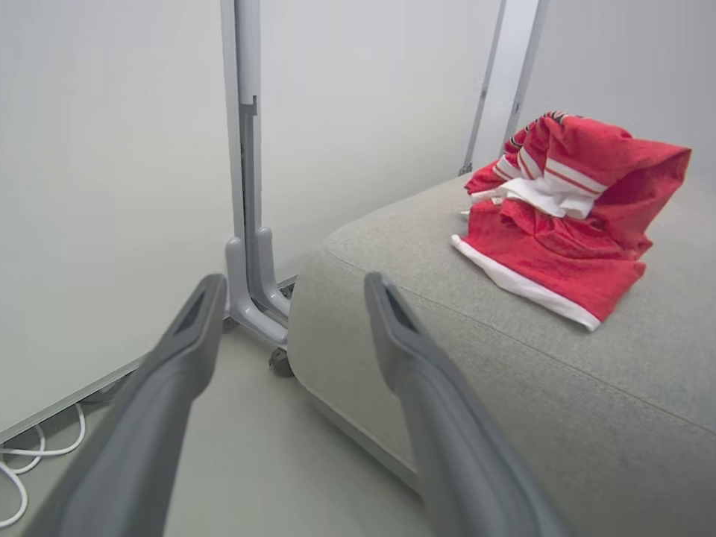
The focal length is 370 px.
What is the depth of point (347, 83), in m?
0.810
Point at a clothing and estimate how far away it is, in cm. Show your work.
Location: (553, 224)
Endpoints: (525, 297), (600, 122)
Size in the image = sqrt((600 - 525)**2 + (297 - 122)**2) = 190 px
True size ~ 17.3 cm
Depth = focal length * true size / size in the image = 370 * 17.3 / 190 = 33.7 cm
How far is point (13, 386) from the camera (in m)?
0.513
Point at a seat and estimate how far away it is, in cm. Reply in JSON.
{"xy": [574, 403], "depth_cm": 30.2}
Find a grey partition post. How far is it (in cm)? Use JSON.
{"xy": [250, 183], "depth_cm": 71.8}
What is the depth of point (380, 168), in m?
1.037
